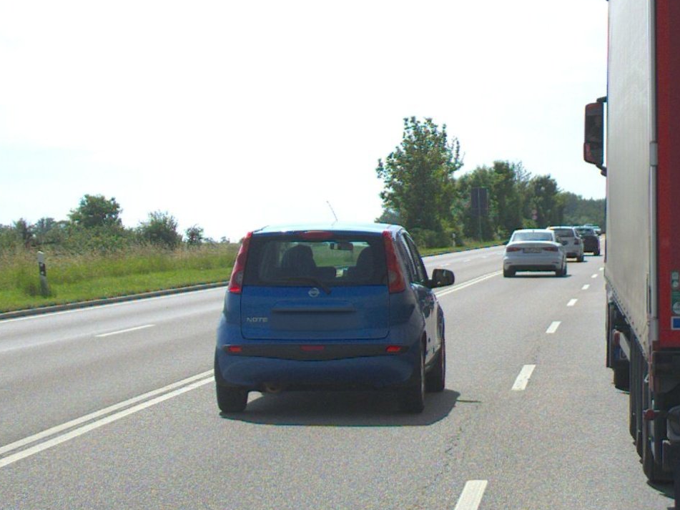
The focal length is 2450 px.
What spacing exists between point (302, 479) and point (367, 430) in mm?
3602

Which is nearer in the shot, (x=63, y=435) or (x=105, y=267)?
(x=63, y=435)

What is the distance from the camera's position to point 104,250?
6028 cm

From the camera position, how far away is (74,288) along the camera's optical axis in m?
48.8

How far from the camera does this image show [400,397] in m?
18.5

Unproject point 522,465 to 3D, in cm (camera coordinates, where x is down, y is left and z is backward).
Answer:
(134, -117, -1572)

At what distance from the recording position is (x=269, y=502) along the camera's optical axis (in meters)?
13.7

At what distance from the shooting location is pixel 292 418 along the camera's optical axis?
19.4 metres

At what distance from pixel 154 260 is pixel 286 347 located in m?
47.2

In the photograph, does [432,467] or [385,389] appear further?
[385,389]

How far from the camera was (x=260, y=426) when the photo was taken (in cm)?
1865

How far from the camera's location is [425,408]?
18427 millimetres

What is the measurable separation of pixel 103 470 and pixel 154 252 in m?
51.0

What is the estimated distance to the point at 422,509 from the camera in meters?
13.3

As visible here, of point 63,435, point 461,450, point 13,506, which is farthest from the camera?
point 63,435

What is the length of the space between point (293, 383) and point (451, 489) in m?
4.05

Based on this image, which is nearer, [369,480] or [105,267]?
[369,480]

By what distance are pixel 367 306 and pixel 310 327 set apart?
0.46 metres

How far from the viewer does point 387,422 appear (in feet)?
62.4

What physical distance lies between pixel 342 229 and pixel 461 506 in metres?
5.69

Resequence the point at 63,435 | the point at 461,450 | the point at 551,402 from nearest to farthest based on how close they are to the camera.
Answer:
the point at 461,450, the point at 63,435, the point at 551,402

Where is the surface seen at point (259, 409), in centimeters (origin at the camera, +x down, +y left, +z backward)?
(127, 67, -2021)

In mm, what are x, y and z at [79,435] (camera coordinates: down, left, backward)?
(1300, 1884, -17773)
